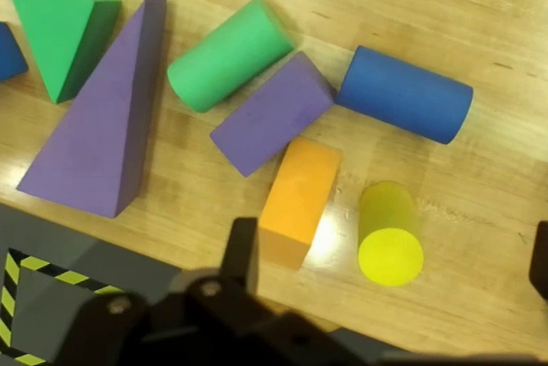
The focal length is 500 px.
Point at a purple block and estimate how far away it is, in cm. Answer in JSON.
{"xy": [273, 114], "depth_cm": 31.0}
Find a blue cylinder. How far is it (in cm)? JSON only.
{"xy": [404, 94], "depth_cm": 28.7}
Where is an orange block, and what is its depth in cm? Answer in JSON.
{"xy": [300, 194], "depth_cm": 32.2}
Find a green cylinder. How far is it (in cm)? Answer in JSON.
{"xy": [231, 55], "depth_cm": 30.3}
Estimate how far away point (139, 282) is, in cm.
158.6
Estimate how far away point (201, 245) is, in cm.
38.8
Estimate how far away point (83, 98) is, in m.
0.322
